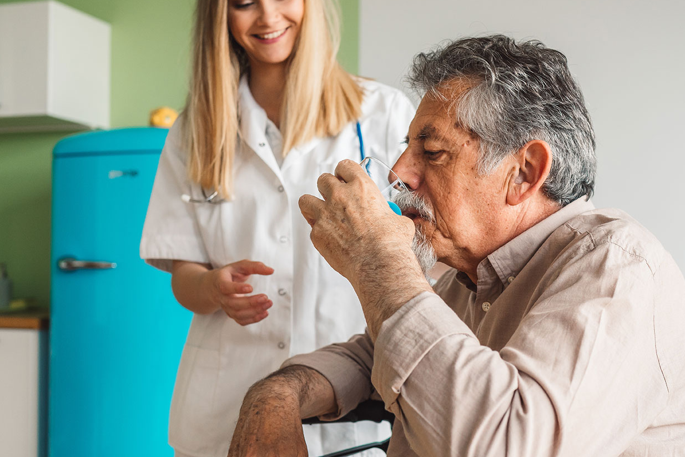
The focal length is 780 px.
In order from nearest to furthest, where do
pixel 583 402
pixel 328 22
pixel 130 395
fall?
pixel 583 402, pixel 328 22, pixel 130 395

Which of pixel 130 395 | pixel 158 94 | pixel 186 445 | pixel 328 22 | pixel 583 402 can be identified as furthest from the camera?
pixel 158 94

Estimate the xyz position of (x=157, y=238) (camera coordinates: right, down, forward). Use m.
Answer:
(-0.36, 0.02, 1.51)

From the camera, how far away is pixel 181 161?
151 cm

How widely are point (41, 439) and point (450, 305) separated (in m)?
2.12

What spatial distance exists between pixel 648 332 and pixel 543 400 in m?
0.15

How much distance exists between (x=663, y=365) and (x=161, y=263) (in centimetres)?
103

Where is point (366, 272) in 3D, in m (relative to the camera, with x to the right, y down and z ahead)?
(0.03, 0.05, 0.85)

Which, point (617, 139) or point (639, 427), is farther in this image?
point (617, 139)

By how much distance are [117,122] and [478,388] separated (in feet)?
9.72

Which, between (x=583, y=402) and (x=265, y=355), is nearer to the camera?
(x=583, y=402)

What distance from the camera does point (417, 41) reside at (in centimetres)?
301

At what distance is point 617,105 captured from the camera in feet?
9.21

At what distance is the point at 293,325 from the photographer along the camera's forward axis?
1407 millimetres

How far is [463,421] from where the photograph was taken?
71cm

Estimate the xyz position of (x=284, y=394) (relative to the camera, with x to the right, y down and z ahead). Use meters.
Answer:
(-0.08, 0.22, 1.04)

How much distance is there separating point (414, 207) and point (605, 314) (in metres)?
0.36

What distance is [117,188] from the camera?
107 inches

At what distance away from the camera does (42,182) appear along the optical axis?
3.47 metres

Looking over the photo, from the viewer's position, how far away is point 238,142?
4.90 ft

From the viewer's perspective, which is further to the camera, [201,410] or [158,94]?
[158,94]

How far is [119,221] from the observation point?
272 cm

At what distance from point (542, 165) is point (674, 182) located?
1.97 meters
